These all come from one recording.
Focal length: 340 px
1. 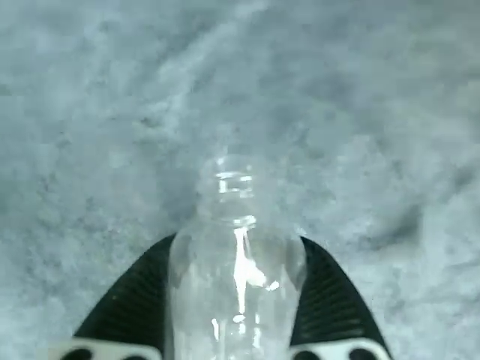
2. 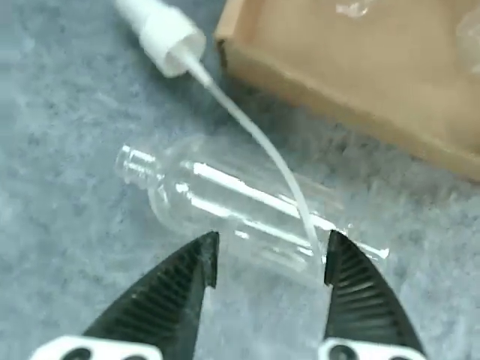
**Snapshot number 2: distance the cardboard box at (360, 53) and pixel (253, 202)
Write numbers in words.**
three inches

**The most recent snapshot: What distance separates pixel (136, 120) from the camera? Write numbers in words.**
five inches

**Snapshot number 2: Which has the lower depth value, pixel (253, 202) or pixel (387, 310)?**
pixel (387, 310)

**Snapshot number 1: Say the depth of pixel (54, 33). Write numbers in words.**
four inches

